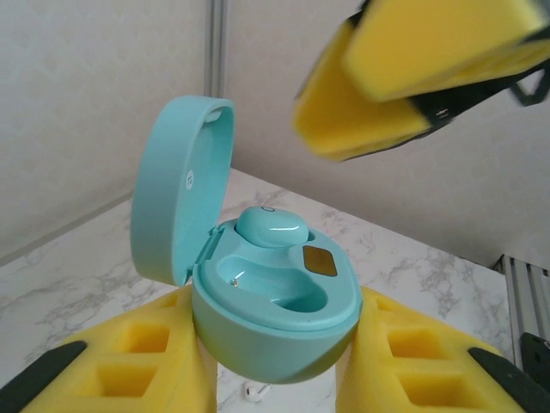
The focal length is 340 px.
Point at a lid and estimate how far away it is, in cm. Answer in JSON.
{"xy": [186, 159], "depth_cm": 6.3}
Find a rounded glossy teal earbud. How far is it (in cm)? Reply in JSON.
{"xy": [266, 227], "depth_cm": 9.2}
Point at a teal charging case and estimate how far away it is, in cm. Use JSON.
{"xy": [284, 273], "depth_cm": 8.0}
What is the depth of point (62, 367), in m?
0.054
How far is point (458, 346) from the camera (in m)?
0.061
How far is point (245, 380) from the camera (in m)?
0.398
